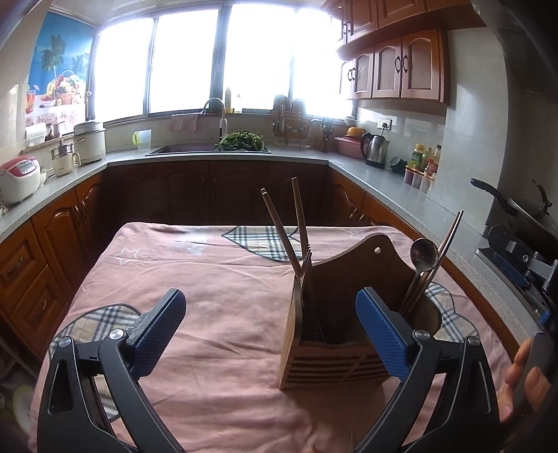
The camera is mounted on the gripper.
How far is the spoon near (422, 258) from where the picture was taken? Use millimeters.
The camera is 180 mm from the spoon near (422, 258).
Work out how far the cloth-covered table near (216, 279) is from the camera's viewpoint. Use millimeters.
The camera is 366 mm from the cloth-covered table near (216, 279).
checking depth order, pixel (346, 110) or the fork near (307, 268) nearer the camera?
Pretty sure it's the fork near (307, 268).
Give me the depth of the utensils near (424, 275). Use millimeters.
About 179 mm from the camera.
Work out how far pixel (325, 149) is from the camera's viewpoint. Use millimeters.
It's roughly 1566 mm from the lens.
